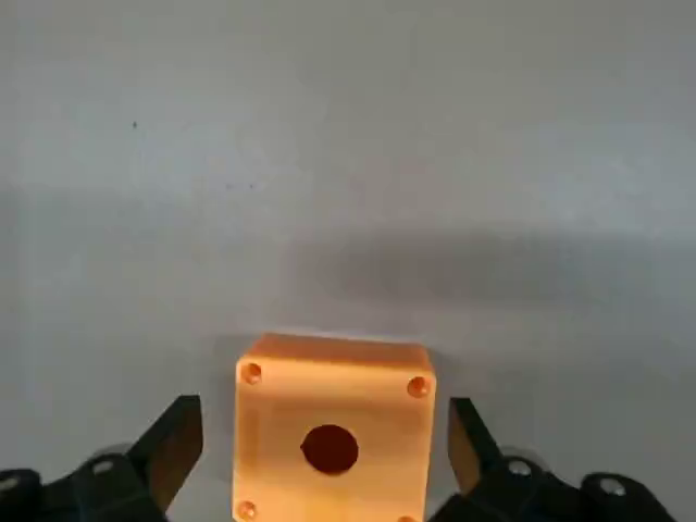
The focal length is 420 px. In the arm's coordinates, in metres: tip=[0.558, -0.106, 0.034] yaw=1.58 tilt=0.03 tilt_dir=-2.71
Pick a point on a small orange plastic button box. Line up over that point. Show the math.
Small orange plastic button box: pixel (334, 415)
Going straight down, the gripper lands at: (328, 399)
Offset right in the picture ≈ 0.002 m
Offset up in the picture ≈ -0.007 m
Picture right, in the arm's axes = (cos(yaw), sin(yaw)) = (cos(1.58), sin(1.58)) = (-0.009, 1.000)
Picture up, in the arm's axes = (-sin(yaw), cos(yaw)) = (-1.000, -0.009)
Move = offset right × picture right + offset up × picture up = 0.002 × (-0.009, 1.000) + (-0.007) × (-1.000, -0.009) = (0.007, 0.002) m
Target = tip + move = (0.558, -0.106) + (0.007, 0.002) = (0.565, -0.104) m
Distance to move = √(0.007² + 0.002²) = 0.007 m
Already lined up (within 0.02 m)? 0.007 < 0.02, so yes
